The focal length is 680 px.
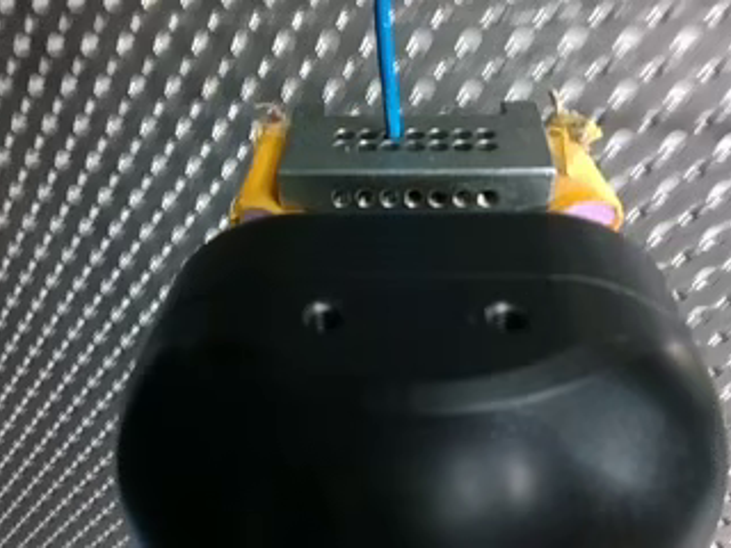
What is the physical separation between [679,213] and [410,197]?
0.202m

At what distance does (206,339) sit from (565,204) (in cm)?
7.1

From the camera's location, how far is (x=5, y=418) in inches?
20.80

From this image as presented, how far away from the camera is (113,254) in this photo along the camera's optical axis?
15.68 inches

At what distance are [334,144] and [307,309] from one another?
0.052 metres

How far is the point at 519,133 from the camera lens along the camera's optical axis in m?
0.124

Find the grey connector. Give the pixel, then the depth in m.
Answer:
[478,172], 0.115 m

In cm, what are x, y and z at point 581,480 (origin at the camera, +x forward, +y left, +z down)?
(6.8, -2.2, 2.1)

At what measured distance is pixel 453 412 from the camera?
6.7 cm

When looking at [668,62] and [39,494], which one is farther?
[39,494]

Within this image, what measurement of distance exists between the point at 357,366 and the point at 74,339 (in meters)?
0.425

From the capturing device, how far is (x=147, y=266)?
1.294 feet

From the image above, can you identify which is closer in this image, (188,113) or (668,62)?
(668,62)

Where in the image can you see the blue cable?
[391, 69]

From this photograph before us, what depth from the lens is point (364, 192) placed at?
11.9cm

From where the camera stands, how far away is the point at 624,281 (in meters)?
0.083

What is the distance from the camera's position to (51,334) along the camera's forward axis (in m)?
0.457

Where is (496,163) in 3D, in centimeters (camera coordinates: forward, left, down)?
(11.6, -2.2, -1.9)

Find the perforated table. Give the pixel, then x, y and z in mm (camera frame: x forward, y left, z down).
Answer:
(78, 172), at (374, 153, -54)

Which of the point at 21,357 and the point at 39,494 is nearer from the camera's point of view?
the point at 21,357
